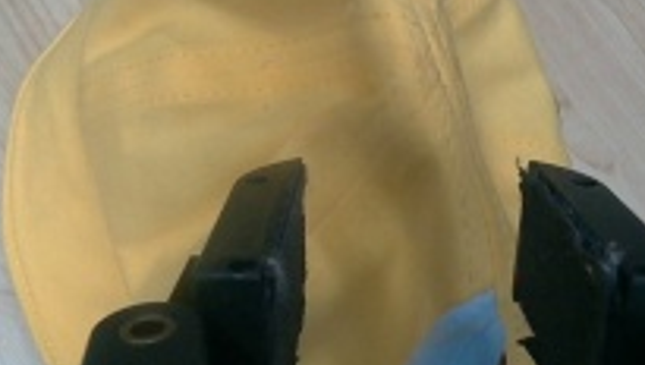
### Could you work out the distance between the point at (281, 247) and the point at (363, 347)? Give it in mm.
I'd say 81 millimeters.

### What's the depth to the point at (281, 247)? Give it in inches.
The depth is 3.2 inches.

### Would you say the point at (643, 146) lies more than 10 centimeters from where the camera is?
Yes

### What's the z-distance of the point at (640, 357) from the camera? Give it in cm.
It's about 7.3 centimeters away.

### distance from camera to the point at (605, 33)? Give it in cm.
The depth is 30.7 centimeters.

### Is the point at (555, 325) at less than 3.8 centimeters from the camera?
No

